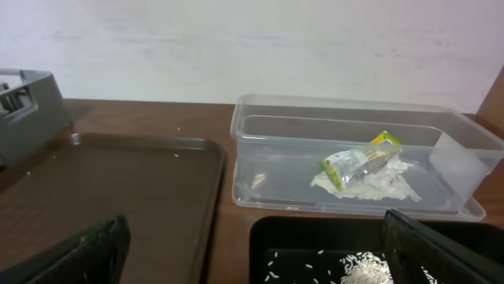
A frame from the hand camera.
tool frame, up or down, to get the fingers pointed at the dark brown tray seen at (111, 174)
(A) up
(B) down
B

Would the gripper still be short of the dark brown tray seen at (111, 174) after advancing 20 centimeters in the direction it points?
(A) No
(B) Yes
B

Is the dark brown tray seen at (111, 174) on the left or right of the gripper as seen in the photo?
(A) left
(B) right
A

